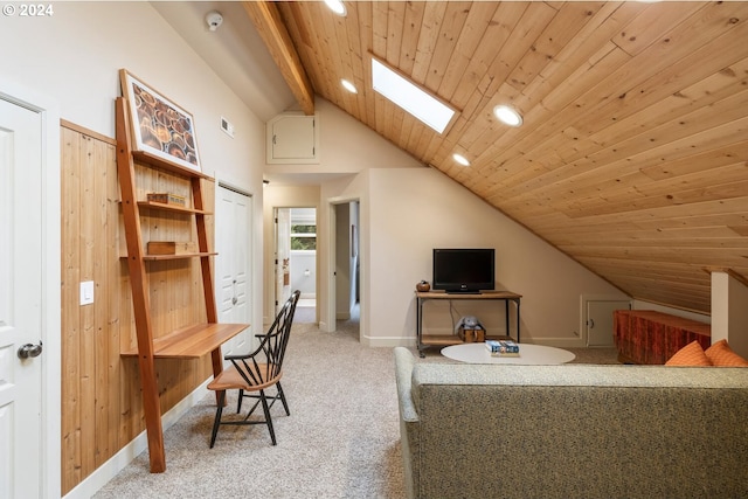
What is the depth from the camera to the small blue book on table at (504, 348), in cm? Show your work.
Edge pixels: (486, 348), (519, 348)
True span parallel to the image plane ~ 27.6 cm
Span in pixels = 519 - 486 = 33 px
Focal length ~ 340 px
Depth = focal length * true span / span in pixels = 340 * 27.6 / 33 = 284.4 cm
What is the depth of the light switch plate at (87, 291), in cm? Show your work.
Edge pixels: (86, 280), (86, 305)
True span parallel to the image plane ~ 13.0 cm
Span in pixels = 305 - 280 = 25 px
Depth = focal length * true span / span in pixels = 340 * 13.0 / 25 = 176.8 cm
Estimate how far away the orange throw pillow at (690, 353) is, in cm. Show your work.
Edge pixels: (665, 363), (710, 363)
True span parallel to the image plane ~ 23.8 cm
Span in pixels = 710 - 665 = 45 px
Depth = focal length * true span / span in pixels = 340 * 23.8 / 45 = 179.8 cm
